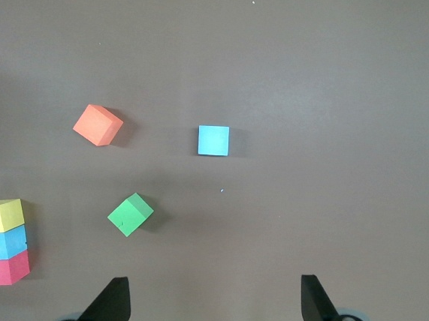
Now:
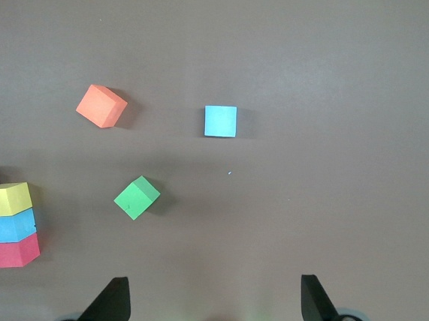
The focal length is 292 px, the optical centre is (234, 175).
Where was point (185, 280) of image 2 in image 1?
[177, 297]
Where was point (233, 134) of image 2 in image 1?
[225, 153]
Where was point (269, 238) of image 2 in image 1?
[261, 254]
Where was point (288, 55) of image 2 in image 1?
[278, 79]
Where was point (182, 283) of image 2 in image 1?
[174, 300]
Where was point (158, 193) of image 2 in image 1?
[152, 210]
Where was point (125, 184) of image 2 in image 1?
[119, 201]
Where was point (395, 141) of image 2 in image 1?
[381, 160]
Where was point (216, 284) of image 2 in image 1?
[208, 302]
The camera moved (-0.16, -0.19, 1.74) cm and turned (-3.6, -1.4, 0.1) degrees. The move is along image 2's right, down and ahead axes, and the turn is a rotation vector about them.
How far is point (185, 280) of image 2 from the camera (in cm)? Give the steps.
In image 1: (177, 297)
Lens distortion: small
With the camera's turn undone = (177, 297) rotated by (3.6, 1.4, -0.1) degrees = (186, 276)
Shift in y = 276 − 280 = -4 px, too small to triangulate
Depth by eye ≈ 70.6 cm
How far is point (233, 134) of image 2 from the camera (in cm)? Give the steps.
In image 1: (225, 153)
Lens distortion: small
With the camera's turn undone = (225, 153) rotated by (3.6, 1.4, -0.1) degrees = (232, 134)
Shift in x = 232 − 233 = -1 px, too small to triangulate
Depth by eye ≈ 57.3 cm
